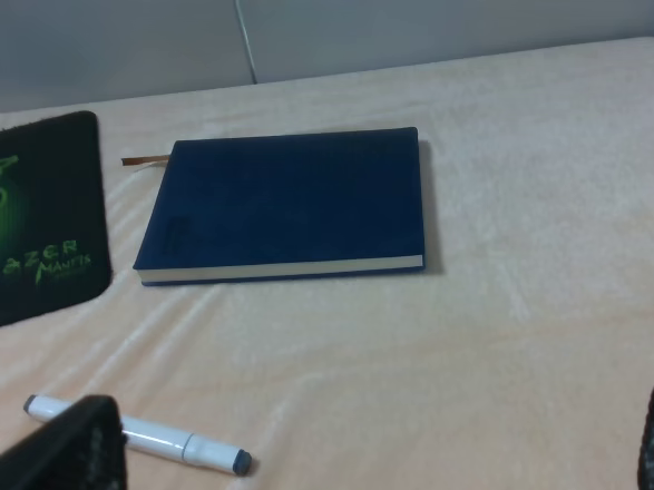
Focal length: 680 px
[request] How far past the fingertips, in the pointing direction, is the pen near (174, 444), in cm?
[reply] 22.7 cm
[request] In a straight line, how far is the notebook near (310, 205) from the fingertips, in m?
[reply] 0.411 m
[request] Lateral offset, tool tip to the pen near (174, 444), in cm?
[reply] Left 10.2 cm
